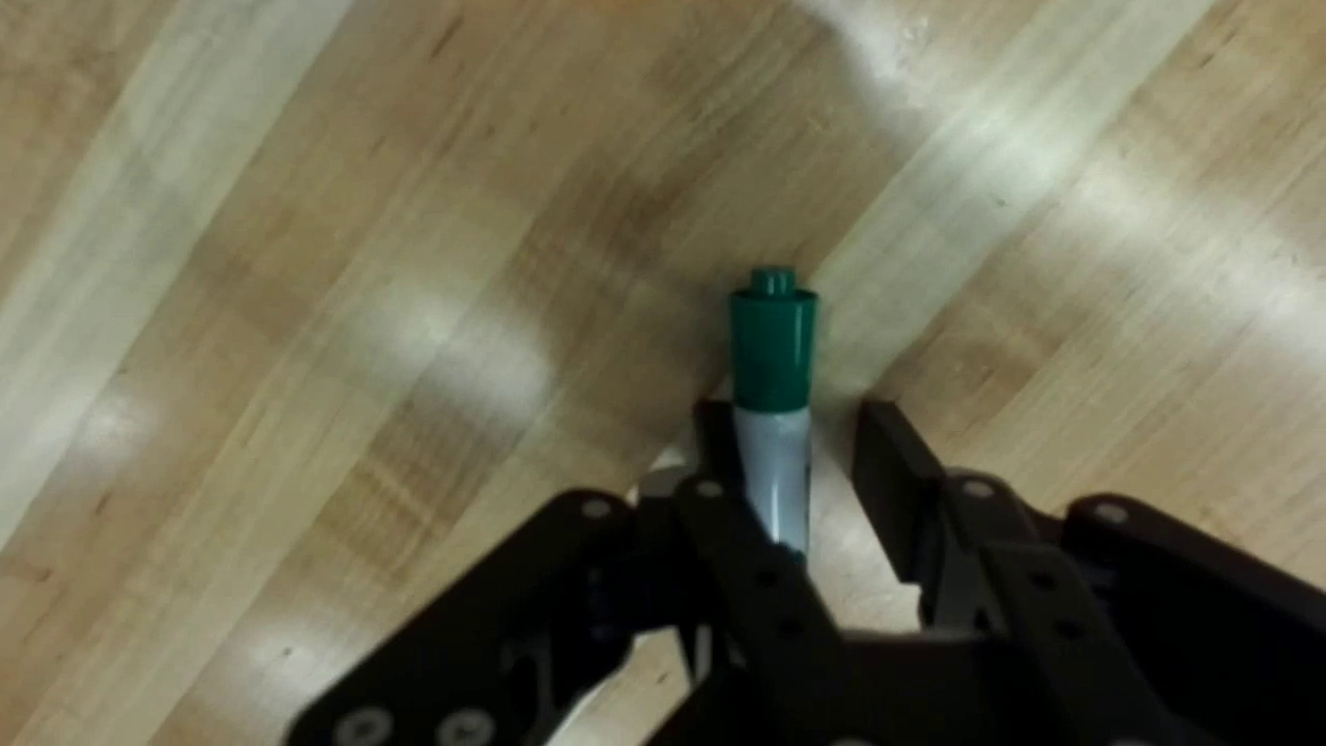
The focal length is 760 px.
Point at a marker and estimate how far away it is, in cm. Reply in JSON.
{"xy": [771, 307], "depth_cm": 14.6}
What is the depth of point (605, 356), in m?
0.17
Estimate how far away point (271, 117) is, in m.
0.15
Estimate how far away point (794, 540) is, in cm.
16.1
